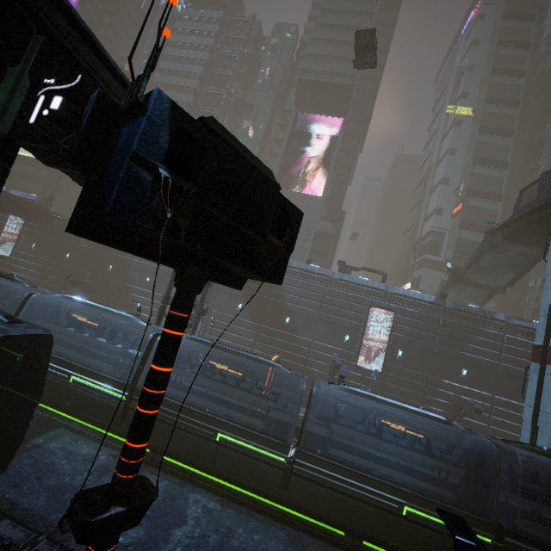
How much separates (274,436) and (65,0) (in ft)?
55.4

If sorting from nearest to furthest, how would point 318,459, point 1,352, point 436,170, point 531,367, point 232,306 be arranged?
point 1,352
point 318,459
point 531,367
point 232,306
point 436,170

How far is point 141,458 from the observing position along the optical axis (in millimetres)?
3305

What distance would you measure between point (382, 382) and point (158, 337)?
23.1m

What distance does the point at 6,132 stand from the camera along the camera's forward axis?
596cm

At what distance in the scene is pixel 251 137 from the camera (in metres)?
49.1

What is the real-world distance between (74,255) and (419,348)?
43006 millimetres

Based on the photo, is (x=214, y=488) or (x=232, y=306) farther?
(x=232, y=306)

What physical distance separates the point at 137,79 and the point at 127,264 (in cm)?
3627

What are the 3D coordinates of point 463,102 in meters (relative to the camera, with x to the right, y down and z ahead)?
(35.76, -32.82, 52.38)

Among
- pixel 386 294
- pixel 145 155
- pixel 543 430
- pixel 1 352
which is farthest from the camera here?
pixel 386 294

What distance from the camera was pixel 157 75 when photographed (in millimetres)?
51250

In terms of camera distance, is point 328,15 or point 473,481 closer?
point 473,481

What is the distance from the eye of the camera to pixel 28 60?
19.9ft

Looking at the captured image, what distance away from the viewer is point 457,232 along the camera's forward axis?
4553 centimetres

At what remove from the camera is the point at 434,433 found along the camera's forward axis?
87.9 feet

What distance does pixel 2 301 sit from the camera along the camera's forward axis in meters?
16.7

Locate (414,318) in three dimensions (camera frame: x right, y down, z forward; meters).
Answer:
(14.49, 4.44, 28.70)

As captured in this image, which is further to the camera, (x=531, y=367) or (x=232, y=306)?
(x=232, y=306)

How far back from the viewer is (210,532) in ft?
34.7

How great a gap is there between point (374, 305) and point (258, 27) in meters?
58.8

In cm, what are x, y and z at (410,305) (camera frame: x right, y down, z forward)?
(1452, 320, 2969)

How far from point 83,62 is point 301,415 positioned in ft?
81.2
